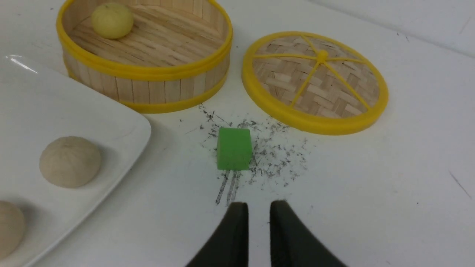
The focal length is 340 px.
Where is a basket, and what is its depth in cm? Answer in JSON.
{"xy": [157, 69], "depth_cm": 37.8}
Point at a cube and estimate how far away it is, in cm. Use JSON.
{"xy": [235, 145], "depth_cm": 36.0}
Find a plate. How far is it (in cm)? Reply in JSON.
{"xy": [53, 108], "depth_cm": 39.6}
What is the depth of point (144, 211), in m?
0.330
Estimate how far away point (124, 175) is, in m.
0.354
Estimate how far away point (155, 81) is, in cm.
38.7
